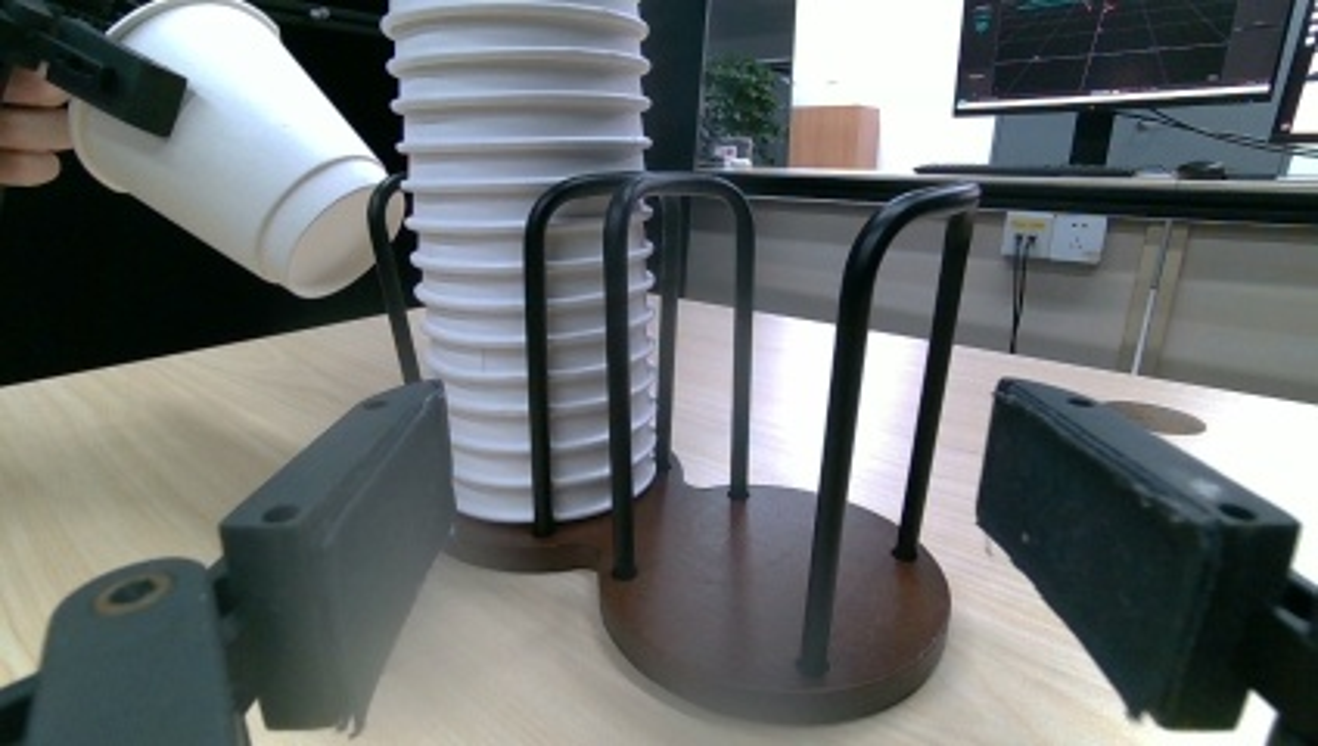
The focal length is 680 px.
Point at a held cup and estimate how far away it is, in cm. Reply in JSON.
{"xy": [234, 141], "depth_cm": 23.6}
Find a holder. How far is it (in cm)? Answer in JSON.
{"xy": [763, 607], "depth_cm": 19.3}
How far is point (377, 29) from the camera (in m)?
1.25
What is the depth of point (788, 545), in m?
0.22
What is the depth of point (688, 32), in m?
1.30
